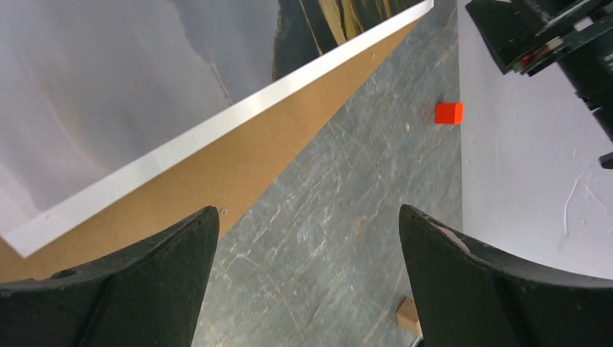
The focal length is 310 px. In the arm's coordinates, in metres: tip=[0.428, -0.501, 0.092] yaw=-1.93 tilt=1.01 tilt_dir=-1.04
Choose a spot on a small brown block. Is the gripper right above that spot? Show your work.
Small brown block: pixel (407, 317)
Spot straight below the gripper: (229, 191)
Error right in the picture ≈ 0.244 m
Error up in the picture ≈ -0.203 m
Picture right, in the arm's axes = (cos(yaw), sin(yaw)) = (cos(-1.93), sin(-1.93)) = (-0.352, -0.936)
Picture up, in the arm's axes = (-sin(yaw), cos(yaw)) = (0.936, -0.352)
Move = error right × picture right + error up × picture up = 0.244 × (-0.352, -0.936) + (-0.203) × (0.936, -0.352) = (-0.276, -0.157) m
Goal = tip + move = (0.428, -0.501) + (-0.276, -0.157) = (0.152, -0.658) m
Distance to move = √((-0.276)² + (-0.157)²) = 0.318 m
Lined up (within 0.02 m)? 0.318 ≥ 0.02, so no
